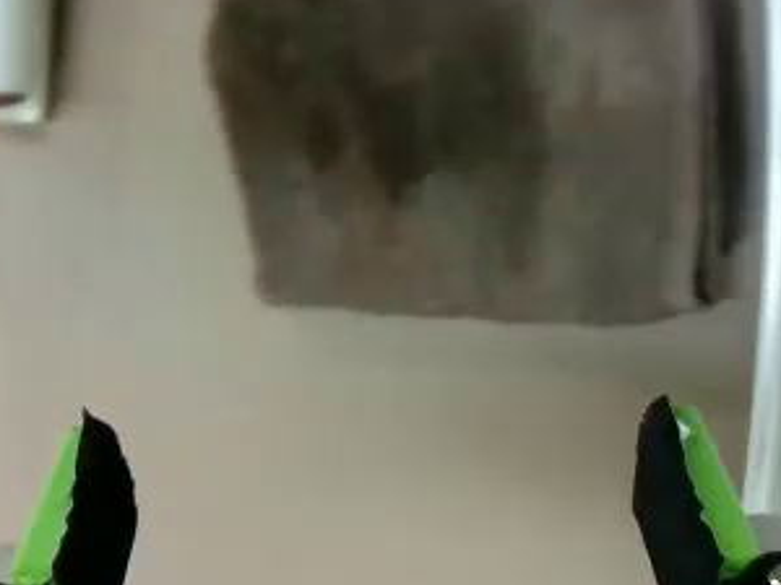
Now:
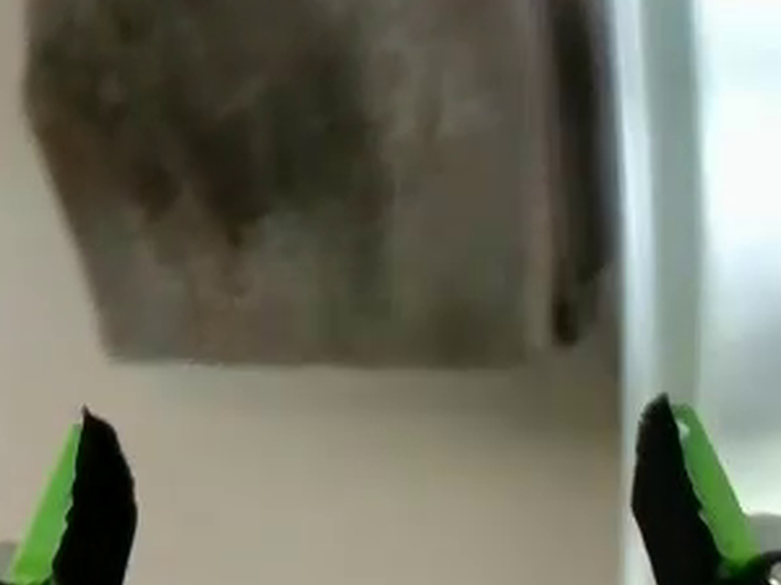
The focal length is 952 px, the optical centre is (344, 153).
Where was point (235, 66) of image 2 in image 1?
[410, 36]
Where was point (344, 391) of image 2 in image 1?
[483, 349]
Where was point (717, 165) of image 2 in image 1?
out of view
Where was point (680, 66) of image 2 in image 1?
out of view
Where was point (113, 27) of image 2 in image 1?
out of view
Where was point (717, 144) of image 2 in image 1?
out of view
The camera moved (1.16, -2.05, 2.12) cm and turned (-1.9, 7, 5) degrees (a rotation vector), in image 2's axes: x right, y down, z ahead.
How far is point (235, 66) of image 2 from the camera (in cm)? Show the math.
Match in image 1: (410, 36)
Lens distortion: small
With the camera's turn undone = (410, 36) rotated by (1.9, -7, -5) degrees = (282, 4)
Disparity in y = 4 − 66 = -62 px
Pixels from centre = 4 − 153 = -149 px
Depth = (focal length × move down − pixels from centre × move ahead) / disparity = (952 × (-2.05) − (-149) × 2.12) / (-62) = (-1951.6 − (-315.88)) / (-62) = -1635.72 / (-62) = 26.4 cm
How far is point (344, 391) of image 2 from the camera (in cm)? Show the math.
Match in image 1: (483, 349)
Lens distortion: small
With the camera's turn undone = (483, 349) rotated by (1.9, -7, -5) degrees = (380, 307)
Disparity in y = 307 − 391 = -84 px
Pixels from centre = 307 − 153 = 154 px
Depth = (focal length × move down − pixels from centre × move ahead) / disparity = (952 × (-2.05) − 154 × 2.12) / (-84) = (-1951.6 − 326.48) / (-84) = -2278.08 / (-84) = 27.1 cm
